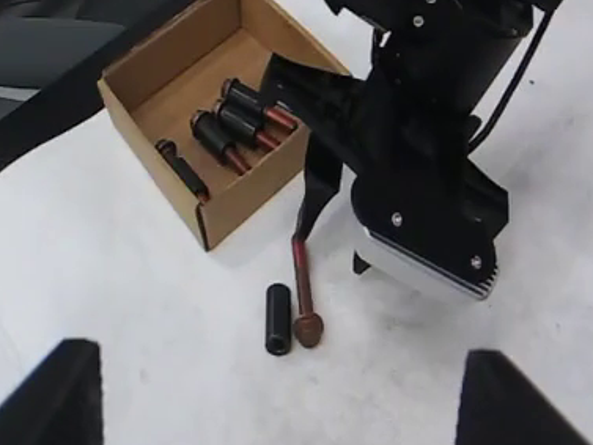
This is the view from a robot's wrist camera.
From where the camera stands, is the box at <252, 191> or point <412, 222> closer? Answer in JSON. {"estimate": "point <412, 222>"}
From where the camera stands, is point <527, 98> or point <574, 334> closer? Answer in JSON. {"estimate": "point <574, 334>"}
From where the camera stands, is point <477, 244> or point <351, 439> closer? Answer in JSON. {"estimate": "point <477, 244>"}
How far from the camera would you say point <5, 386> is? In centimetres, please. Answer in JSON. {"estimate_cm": 47.3}
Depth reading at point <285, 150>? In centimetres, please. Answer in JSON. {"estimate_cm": 49.9}
